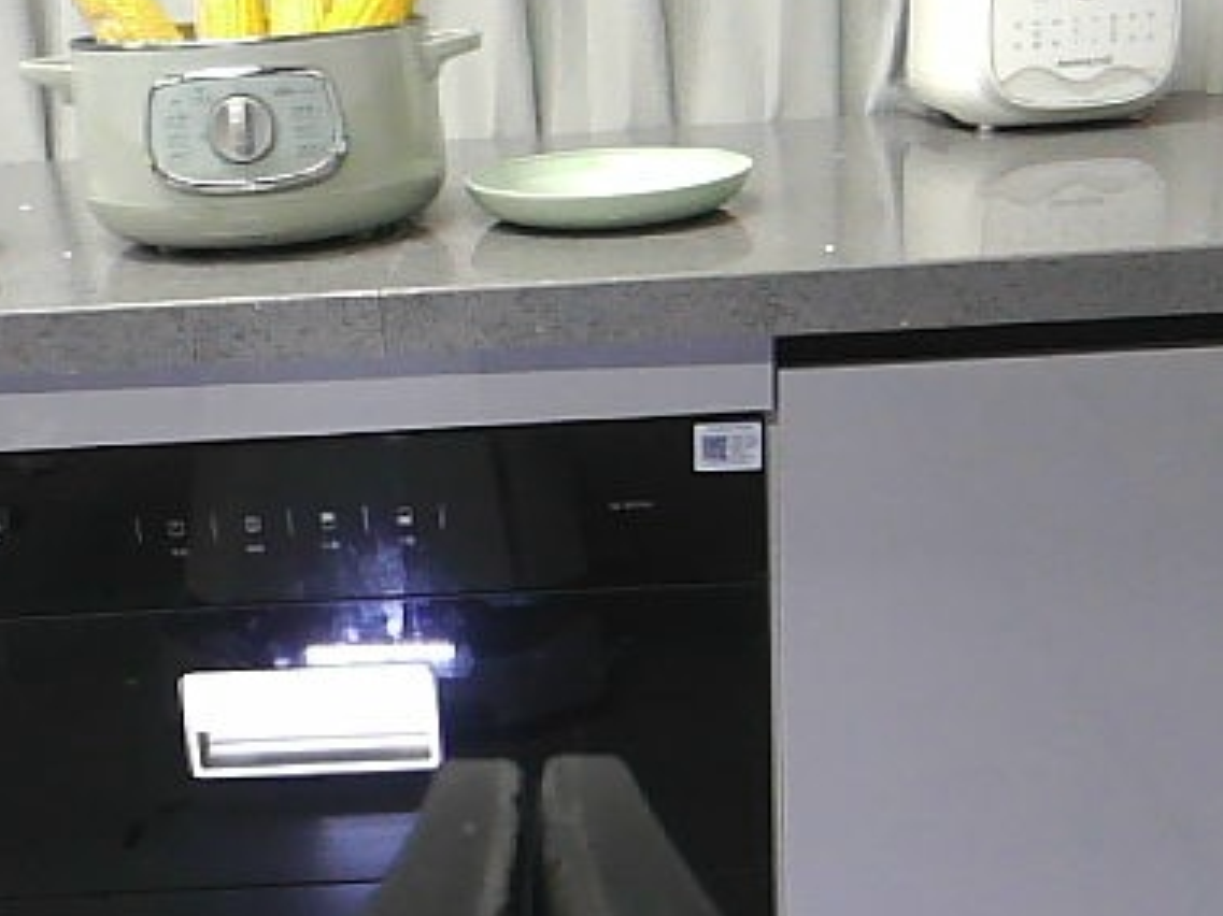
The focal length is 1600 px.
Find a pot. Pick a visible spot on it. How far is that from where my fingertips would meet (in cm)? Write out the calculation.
Where the fingertips would meet: pixel (540, 878), depth ≈ 12.0 cm
Pot: pixel (288, 140), depth ≈ 98.9 cm
Ahead = object depth - fingertip depth = 98.9 - 12.0 = 86.9 cm
Right of the fingertips ≈ -15.5 cm
Down from the fingertips ≈ -24.0 cm
Distance = sqrt(ahead^2 + right^2 + down^2) = sqrt(86.9^2 + (-15.5)^2 + (-24.0)^2) = 91.5 cm
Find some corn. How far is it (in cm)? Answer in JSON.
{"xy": [117, 4], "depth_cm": 107.2}
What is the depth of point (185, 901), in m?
1.087
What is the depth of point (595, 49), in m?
1.511
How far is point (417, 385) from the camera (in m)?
0.955
